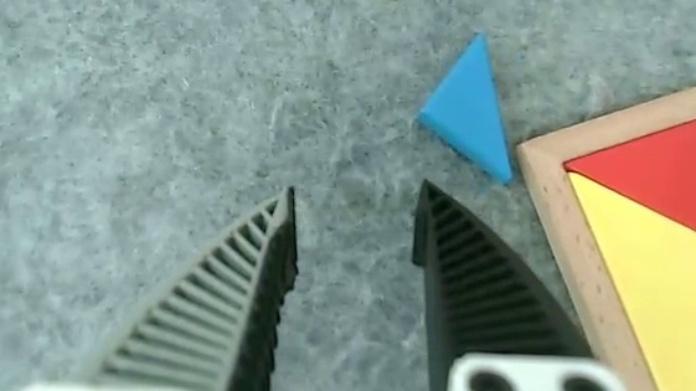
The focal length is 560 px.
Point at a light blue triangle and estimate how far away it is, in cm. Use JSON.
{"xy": [467, 104], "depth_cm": 16.4}
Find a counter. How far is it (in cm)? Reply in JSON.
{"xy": [147, 13], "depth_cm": 16.9}
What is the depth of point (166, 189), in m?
0.154
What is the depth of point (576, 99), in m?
0.177
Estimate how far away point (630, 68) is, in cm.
18.3
